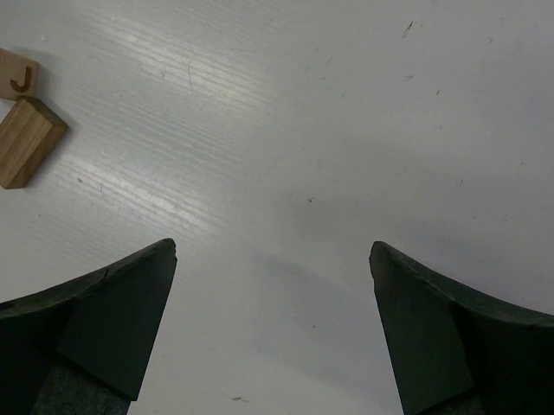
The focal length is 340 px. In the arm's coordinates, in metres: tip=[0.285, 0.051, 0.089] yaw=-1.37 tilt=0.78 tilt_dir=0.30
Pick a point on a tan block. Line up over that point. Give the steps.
Tan block: at (31, 129)
Spot straight below the gripper: (289, 220)
Error right in the image ≈ -0.171 m
Error up in the image ≈ 0.061 m
Image right, in the arm's axes = (cos(yaw), sin(yaw)) = (cos(-1.37), sin(-1.37)) = (0.199, -0.980)
Image up, in the arm's axes = (-sin(yaw), cos(yaw)) = (0.980, 0.199)
Move = error right × image right + error up × image up = -0.171 × (0.199, -0.980) + 0.061 × (0.980, 0.199) = (0.026, 0.180) m
Target = tip + move = (0.285, 0.051) + (0.026, 0.180) = (0.311, 0.231) m
Distance to move = √(0.026² + 0.180²) = 0.182 m
Lined up before the move (within 0.02 m)? 0.182 ≥ 0.02, so no
